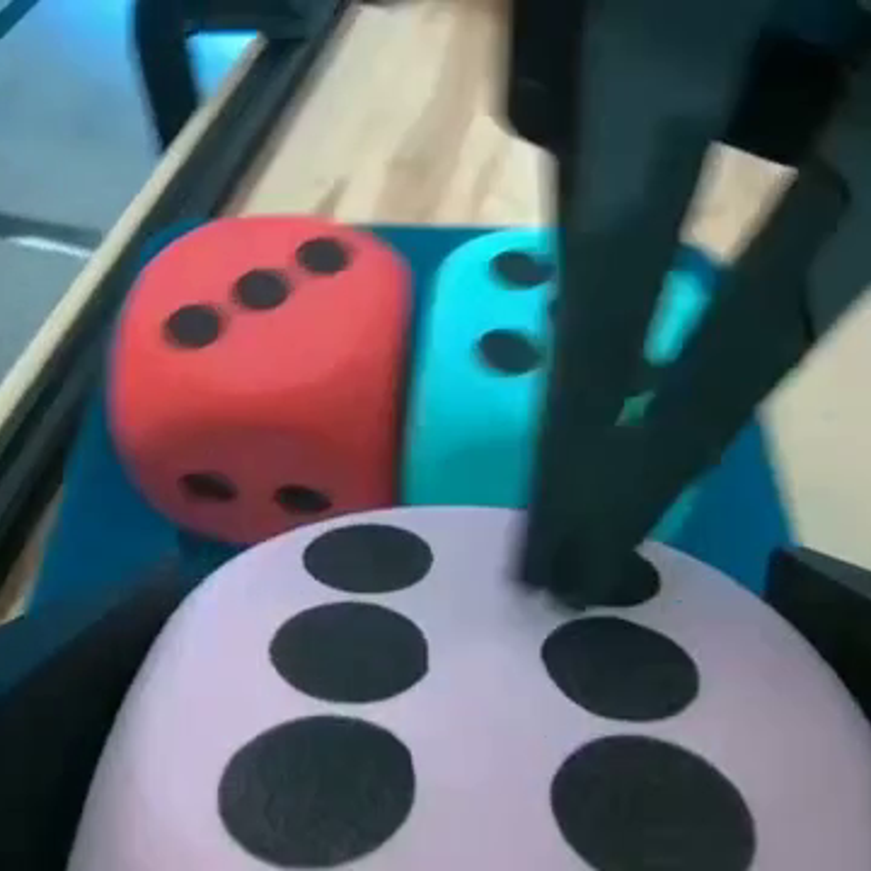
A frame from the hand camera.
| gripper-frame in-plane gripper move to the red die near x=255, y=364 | 0.052 m to the left / 0.005 m up. |
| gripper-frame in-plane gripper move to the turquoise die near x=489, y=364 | 0.008 m to the right / 0.005 m up. |
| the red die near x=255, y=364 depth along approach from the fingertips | 0.101 m. |
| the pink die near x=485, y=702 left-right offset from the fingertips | 0.003 m to the left. |
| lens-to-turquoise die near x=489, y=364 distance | 0.203 m. |
